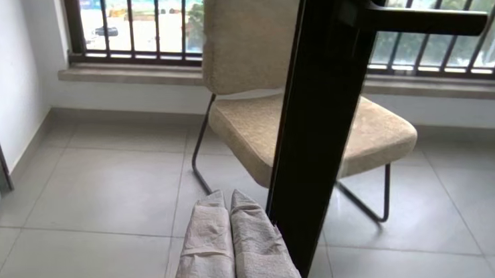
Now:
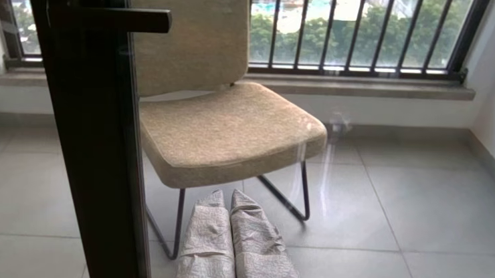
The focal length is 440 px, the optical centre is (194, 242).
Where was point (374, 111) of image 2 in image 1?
[443, 112]
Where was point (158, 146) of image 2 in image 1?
[252, 145]
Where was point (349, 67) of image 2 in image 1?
[418, 66]
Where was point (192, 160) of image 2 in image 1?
hidden
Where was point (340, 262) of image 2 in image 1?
[423, 264]
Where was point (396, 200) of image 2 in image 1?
[471, 202]
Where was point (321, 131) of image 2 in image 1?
[412, 132]
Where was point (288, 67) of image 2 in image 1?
hidden
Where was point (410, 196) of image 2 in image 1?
[485, 199]
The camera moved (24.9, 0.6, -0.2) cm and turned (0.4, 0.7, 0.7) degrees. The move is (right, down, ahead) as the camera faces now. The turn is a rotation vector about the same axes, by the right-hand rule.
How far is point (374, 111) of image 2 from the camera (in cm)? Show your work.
Match in image 1: (443, 112)
Lens distortion: small
Without the rotation = (443, 112) rotated by (-0.4, -0.7, -0.7) degrees = (434, 113)
Shift in x = 434 - 374 = 60 px
Pixels from centre = 434 - 194 = 240 px
Depth = (focal length * move right - pixels from centre * move ahead) / shift = (440 * 24.9 - 240 * (-0.2)) / 60 = (10956 - (-48)) / 60 = 11004 / 60 = 183.4 cm
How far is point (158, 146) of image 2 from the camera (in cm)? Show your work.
Match in image 1: (252, 145)
Lens distortion: small
Without the rotation = (252, 145) rotated by (-0.4, -0.7, -0.7) degrees = (245, 148)
Shift in x = 245 - 158 = 87 px
Pixels from centre = 245 - 194 = 51 px
Depth = (focal length * move right - pixels from centre * move ahead) / shift = (440 * 24.9 - 51 * (-0.2)) / 87 = (10956 - (-10.2)) / 87 = 10966.2 / 87 = 126.0 cm
